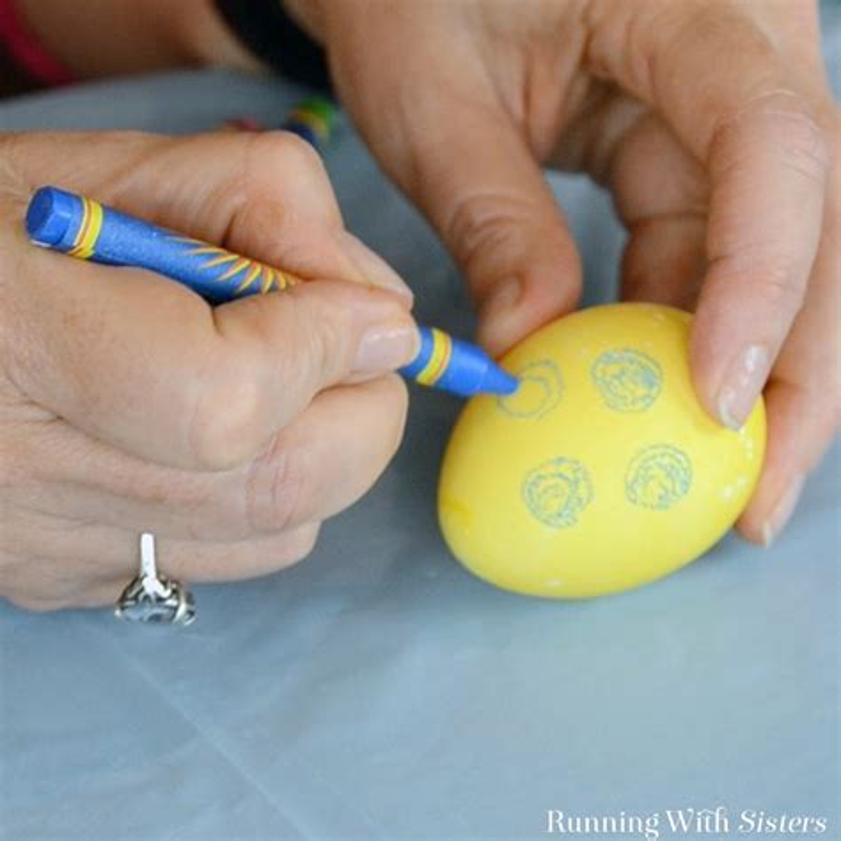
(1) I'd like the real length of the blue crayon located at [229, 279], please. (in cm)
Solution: 8.1 centimetres.
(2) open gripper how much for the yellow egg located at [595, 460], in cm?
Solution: 4.8 centimetres.
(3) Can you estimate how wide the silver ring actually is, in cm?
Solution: 1.6 centimetres.
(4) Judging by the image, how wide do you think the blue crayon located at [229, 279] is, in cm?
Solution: 0.8 centimetres.
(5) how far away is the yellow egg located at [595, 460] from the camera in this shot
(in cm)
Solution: 37.4 centimetres.
